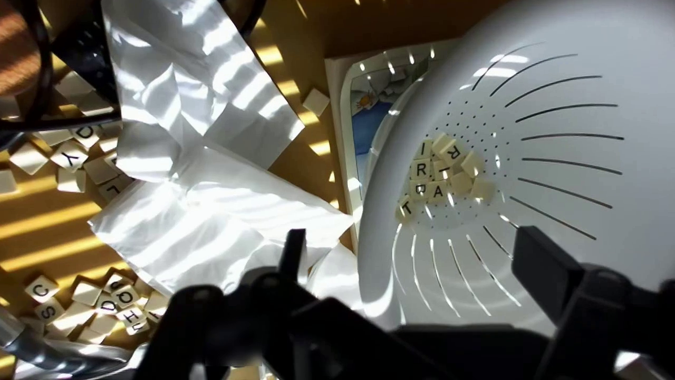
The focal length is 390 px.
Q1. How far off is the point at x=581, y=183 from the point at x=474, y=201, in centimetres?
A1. 9.2 centimetres

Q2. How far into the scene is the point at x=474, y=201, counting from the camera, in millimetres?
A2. 386 millimetres

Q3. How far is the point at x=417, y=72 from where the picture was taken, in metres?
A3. 0.331 metres

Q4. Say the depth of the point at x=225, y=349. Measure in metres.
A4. 0.111 metres

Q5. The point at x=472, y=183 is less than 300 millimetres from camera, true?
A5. no

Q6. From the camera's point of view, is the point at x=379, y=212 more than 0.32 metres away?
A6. no

